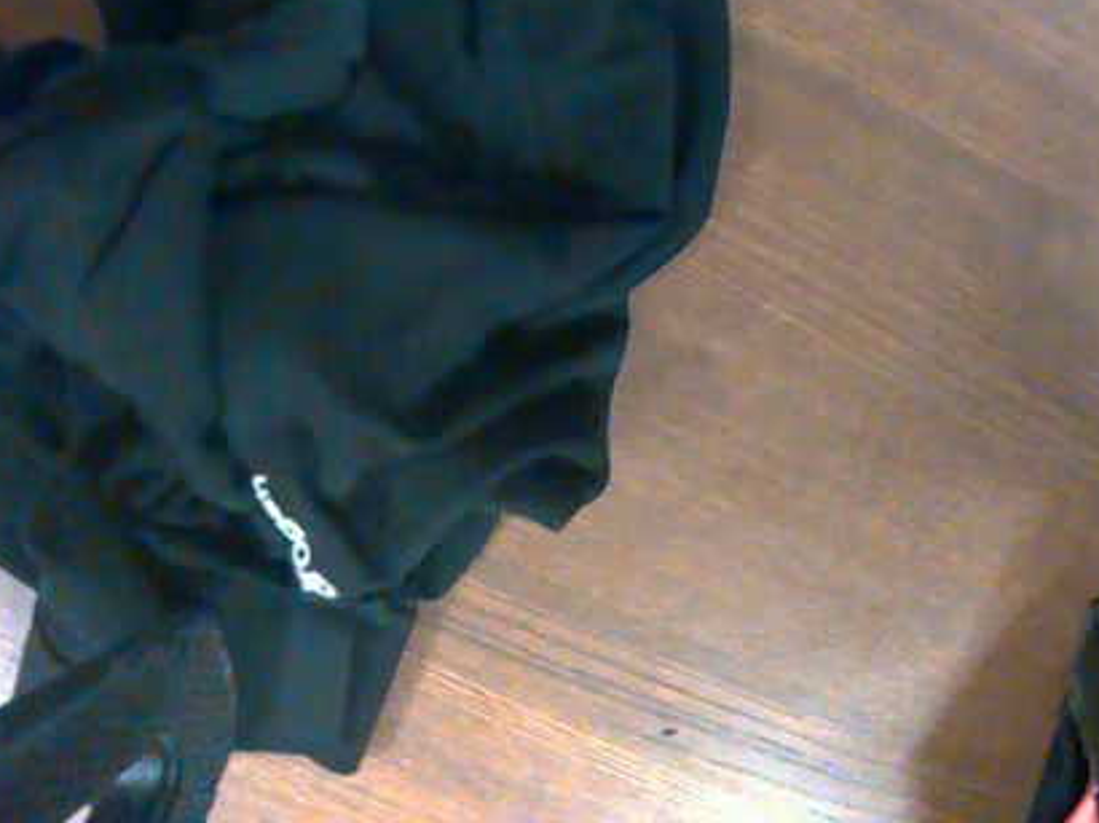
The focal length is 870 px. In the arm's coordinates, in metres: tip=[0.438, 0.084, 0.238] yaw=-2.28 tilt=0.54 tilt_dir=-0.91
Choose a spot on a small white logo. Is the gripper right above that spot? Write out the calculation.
Small white logo: pixel (314, 583)
Spot straight below the gripper: (587, 483)
Error right in the image ≈ -0.086 m
Error up in the image ≈ -0.030 m
Image right, in the arm's axes = (cos(yaw), sin(yaw)) = (cos(-2.28), sin(-2.28)) = (-0.651, -0.759)
Image up, in the arm's axes = (-sin(yaw), cos(yaw)) = (0.759, -0.651)
Move = error right · image right + error up · image up = -0.086 · (-0.651, -0.759) + (-0.030) · (0.759, -0.651) = (0.033, 0.085) m
Goal = tip + move = (0.438, 0.084) + (0.033, 0.085) = (0.471, 0.169) m
Distance to move = √(0.033² + 0.085²) = 0.091 m
Lined up (within 0.02 m)? 0.091 ≥ 0.02, so no
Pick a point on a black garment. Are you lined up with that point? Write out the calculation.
Black garment: pixel (223, 261)
Spot straight below the gripper: (587, 483)
Error right in the image ≈ -0.101 m
Error up in the image ≈ 0.064 m
Image right, in the arm's axes = (cos(yaw), sin(yaw)) = (cos(-2.28), sin(-2.28)) = (-0.651, -0.759)
Image up, in the arm's axes = (-sin(yaw), cos(yaw)) = (0.759, -0.651)
Move = error right · image right + error up · image up = -0.101 · (-0.651, -0.759) + 0.064 · (0.759, -0.651) = (0.114, 0.035) m
Goal = tip + move = (0.438, 0.084) + (0.114, 0.035) = (0.552, 0.119) m
Distance to move = √(0.114² + 0.035²) = 0.119 m
Lined up (within 0.02 m)? 0.119 ≥ 0.02, so no
